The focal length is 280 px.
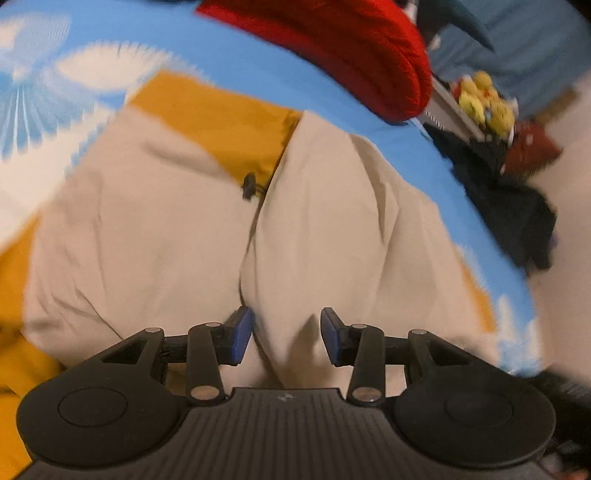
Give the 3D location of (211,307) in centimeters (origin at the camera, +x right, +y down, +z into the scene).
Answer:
(-4.7, 3.8, 16.0)

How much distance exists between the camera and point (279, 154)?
0.741 ft

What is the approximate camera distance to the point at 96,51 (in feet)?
0.717

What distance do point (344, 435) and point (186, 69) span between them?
1.280 feet

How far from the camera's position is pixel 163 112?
191 millimetres

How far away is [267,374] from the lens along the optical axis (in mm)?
154

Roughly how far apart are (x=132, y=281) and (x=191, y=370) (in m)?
0.091

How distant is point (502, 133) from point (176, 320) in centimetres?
157.7

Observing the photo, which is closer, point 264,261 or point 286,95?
point 264,261

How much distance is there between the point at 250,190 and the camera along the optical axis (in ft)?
0.687

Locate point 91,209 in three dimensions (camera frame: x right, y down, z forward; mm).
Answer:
(-119, -21, 133)

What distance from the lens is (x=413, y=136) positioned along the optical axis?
648 mm

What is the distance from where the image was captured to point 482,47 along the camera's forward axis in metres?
1.110

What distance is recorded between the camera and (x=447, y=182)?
0.636 m

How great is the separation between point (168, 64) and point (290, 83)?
211 mm

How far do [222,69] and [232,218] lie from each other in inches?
10.81

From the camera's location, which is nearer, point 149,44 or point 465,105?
point 149,44

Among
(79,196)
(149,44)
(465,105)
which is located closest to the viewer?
(79,196)

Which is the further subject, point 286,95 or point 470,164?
point 470,164

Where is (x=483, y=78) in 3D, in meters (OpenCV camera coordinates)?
(0.987, -0.843, 0.928)

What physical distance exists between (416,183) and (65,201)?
539 millimetres

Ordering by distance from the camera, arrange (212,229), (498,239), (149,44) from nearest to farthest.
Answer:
(212,229)
(149,44)
(498,239)

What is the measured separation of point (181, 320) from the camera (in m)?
0.146
